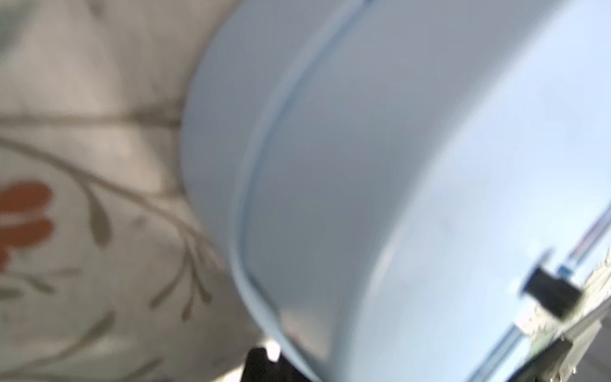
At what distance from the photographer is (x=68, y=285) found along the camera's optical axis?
0.199ft

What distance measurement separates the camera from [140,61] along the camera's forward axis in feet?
0.167

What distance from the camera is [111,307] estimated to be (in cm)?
6.8

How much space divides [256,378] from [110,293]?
35 mm

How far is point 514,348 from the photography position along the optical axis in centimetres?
9.5

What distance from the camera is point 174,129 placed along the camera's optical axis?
0.059 metres

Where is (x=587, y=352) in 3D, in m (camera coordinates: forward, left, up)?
(0.618, -0.377, -0.199)

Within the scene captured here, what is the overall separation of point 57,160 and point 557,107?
0.066m

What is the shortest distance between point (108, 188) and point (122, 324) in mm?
26

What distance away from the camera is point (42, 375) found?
2.58 inches

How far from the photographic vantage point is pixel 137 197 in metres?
0.061

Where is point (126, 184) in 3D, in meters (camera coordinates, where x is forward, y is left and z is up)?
(0.058, 0.027, 0.001)

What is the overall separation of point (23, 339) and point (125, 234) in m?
0.020

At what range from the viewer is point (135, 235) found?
64 mm

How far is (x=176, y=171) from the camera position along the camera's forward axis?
6.3cm

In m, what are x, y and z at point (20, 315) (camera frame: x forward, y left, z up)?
(0.058, 0.041, -0.017)
